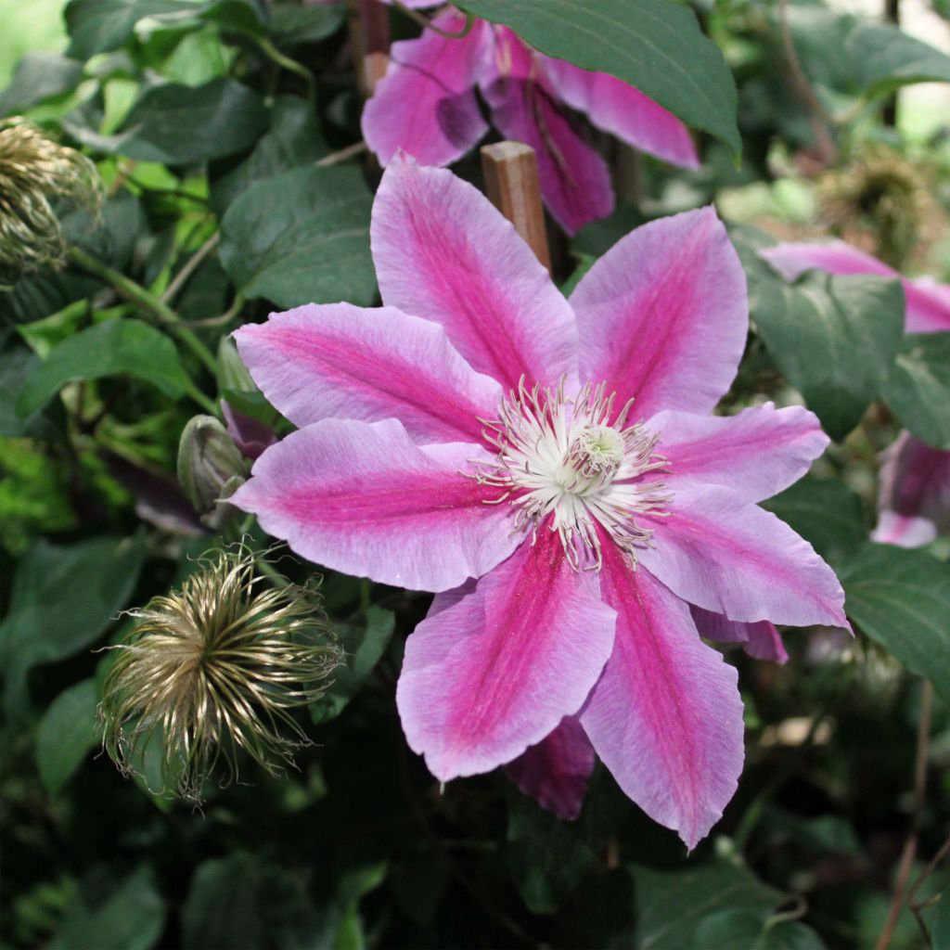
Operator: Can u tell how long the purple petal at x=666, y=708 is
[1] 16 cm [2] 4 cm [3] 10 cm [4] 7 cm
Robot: 4
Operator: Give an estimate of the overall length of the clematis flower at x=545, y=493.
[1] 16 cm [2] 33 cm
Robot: 1
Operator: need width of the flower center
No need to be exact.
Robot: 4 cm.
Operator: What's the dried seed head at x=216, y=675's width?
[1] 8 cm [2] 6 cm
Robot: 2
